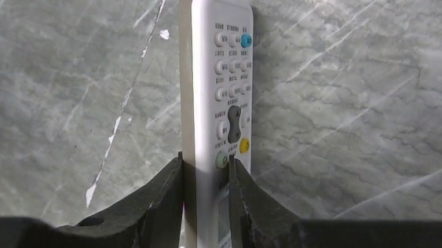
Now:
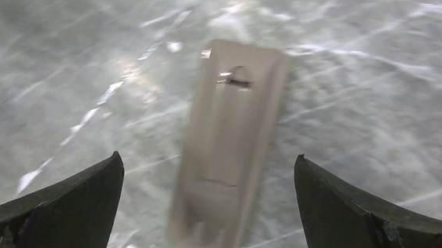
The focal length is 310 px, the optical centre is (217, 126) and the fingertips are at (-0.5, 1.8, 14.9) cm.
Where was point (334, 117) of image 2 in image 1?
[353, 52]
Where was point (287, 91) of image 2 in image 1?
[287, 39]
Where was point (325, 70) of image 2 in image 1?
out of view
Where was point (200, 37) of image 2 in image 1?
[184, 15]
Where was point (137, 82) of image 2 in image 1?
[145, 79]
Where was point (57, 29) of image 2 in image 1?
[77, 55]
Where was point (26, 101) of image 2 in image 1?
[72, 125]
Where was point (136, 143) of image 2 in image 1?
[159, 140]
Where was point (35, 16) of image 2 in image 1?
[60, 52]
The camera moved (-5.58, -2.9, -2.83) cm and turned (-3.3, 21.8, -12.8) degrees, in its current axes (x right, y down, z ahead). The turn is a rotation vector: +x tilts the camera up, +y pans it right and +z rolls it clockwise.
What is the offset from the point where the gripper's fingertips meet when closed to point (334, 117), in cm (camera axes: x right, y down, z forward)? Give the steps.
Same point in image 1: (353, 52)
Lens distortion: small
Corrected for the turn = (353, 52) rotated by (3.3, -21.8, 12.8) degrees = (242, 58)
Shift in x = 242 − 334 = -92 px
Pixels from centre = 242 − 217 = 25 px
Depth = (focal length × move right − pixels from centre × move ahead) / shift = (310 × (-5.58) − 25 × (-2.83)) / (-92) = (-1729.8 − (-70.75)) / (-92) = -1659.05 / (-92) = 18.0 cm
Right of the camera = (x − centre x) × depth / focal length = (334 − 217) × 18.0 / 310 = 6.8 cm
Down from the camera = (y − centre y) × depth / focal length = (117 − 126) × 18.0 / 310 = -0.5 cm
From the fingertips = (right, down, depth) − fingertips = (6.8, -0.5, 18.0) − (-0.5, 1.8, 14.9) = (7.3, -2.3, 3.1) cm
Would the fingertips close on that exact spot? no
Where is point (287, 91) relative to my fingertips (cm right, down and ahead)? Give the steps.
Same point in image 1: (287, 39)
Lens distortion: small
Corrected for the turn = (287, 39) rotated by (3.3, -21.8, 12.8) degrees = (188, 26)
Shift in x = 188 − 287 = -99 px
Pixels from centre = 188 − 217 = -29 px
Depth = (focal length × move right − pixels from centre × move ahead) / shift = (310 × (-5.58) − (-29) × (-2.83)) / (-99) = (-1729.8 − 82.07) / (-99) = -1811.87 / (-99) = 18.3 cm
Right of the camera = (x − centre x) × depth / focal length = (287 − 217) × 18.3 / 310 = 4.1 cm
Down from the camera = (y − centre y) × depth / focal length = (91 − 126) × 18.3 / 310 = -2.1 cm
From the fingertips = (right, down, depth) − fingertips = (4.1, -2.1, 18.3) − (-0.5, 1.8, 14.9) = (4.6, -3.9, 3.4) cm
Would the fingertips close on that exact spot? no
